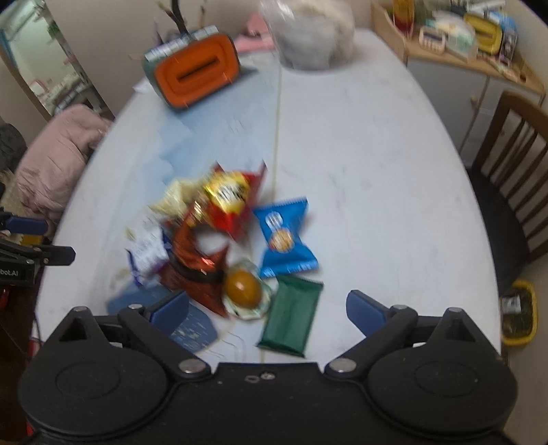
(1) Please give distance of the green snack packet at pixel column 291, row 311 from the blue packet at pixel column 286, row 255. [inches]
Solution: around 2.4 inches
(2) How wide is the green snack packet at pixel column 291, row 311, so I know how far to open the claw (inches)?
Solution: around 1.9 inches
